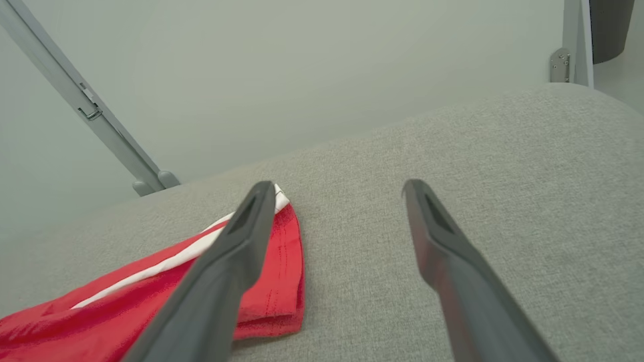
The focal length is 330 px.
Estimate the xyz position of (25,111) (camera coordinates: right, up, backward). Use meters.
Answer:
(-0.628, 0.147, -0.685)

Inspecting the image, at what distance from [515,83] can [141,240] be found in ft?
2.182

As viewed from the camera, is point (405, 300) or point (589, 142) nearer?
point (405, 300)

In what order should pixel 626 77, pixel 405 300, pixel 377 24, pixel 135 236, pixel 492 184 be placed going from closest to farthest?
pixel 405 300 → pixel 492 184 → pixel 135 236 → pixel 377 24 → pixel 626 77

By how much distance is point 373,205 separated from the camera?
27.3 cm

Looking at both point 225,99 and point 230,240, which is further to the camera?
point 225,99

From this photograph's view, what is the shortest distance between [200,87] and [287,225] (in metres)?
0.485

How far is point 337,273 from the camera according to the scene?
234mm

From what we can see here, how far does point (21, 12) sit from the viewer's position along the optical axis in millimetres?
567

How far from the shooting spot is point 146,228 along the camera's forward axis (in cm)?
37.5

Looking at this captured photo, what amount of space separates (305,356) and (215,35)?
56.1 cm

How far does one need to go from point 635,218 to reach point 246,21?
0.578m

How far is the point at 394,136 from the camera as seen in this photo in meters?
0.348

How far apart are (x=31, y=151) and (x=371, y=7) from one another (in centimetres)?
81.5

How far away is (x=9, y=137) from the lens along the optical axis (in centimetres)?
72.7

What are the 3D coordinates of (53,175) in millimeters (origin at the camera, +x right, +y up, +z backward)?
(-648, 13, -794)

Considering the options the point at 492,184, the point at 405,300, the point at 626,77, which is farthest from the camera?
the point at 626,77

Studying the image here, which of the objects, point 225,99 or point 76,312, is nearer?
point 76,312

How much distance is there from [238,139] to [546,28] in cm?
62.5

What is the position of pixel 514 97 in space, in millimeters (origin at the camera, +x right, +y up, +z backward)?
(200, 86, -336)

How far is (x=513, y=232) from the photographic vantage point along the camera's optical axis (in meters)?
0.212

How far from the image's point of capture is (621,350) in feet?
0.487

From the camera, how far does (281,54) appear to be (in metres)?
0.601
